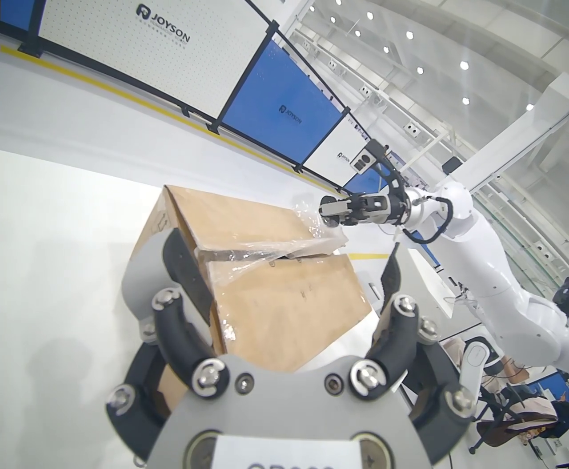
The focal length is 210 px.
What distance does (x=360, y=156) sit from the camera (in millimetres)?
386

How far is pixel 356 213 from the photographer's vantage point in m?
0.37

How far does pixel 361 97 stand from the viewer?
5921mm

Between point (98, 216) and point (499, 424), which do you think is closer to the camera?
point (98, 216)

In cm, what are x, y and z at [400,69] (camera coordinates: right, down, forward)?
(304.9, -460.9, 567.1)

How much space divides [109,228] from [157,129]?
179.0 centimetres

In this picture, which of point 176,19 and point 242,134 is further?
point 242,134

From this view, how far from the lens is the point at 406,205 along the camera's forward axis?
370 millimetres

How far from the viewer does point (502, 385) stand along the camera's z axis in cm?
165.2

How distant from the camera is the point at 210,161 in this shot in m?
1.92

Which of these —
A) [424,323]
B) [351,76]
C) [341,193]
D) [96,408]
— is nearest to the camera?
[424,323]

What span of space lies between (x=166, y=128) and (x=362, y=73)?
21.136 feet

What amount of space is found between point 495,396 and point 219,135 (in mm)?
3786

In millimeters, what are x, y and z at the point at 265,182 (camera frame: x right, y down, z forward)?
(-280, -583, 2393)

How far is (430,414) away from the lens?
2.38 inches

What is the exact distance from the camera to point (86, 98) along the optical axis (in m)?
1.37

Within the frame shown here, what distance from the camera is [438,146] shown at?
216.28 inches

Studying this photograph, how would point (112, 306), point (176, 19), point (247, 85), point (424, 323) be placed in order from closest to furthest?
point (424, 323) → point (112, 306) → point (176, 19) → point (247, 85)

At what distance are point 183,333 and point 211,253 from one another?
0.14 metres

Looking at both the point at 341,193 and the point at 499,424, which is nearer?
the point at 499,424

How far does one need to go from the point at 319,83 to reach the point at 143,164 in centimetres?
215.2

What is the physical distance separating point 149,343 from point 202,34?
7.960 ft

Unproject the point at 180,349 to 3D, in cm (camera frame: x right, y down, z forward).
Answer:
(-3.6, 3.8, 6.8)
